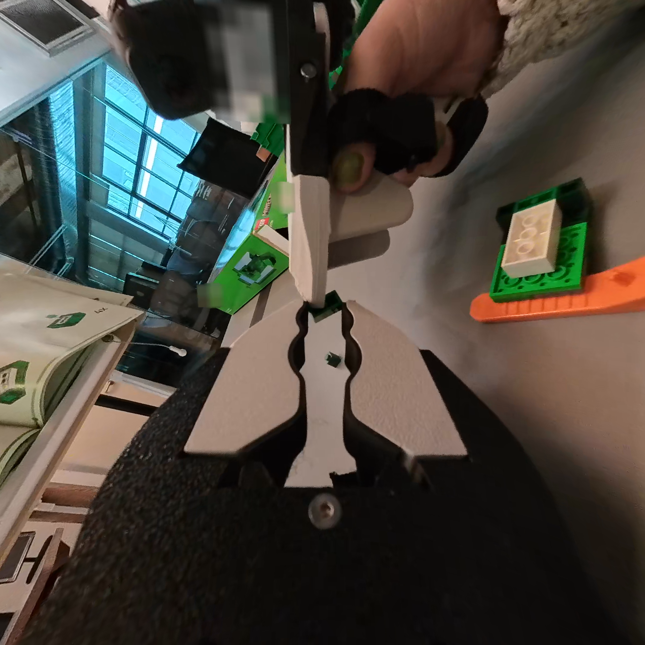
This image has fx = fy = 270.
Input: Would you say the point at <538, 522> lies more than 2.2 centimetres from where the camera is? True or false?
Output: true
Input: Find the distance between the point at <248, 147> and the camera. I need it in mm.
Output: 1397
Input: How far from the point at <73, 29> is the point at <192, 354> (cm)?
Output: 363.2
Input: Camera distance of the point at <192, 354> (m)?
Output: 3.803
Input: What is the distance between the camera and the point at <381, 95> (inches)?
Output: 4.4
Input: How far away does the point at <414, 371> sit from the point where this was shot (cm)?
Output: 8.6
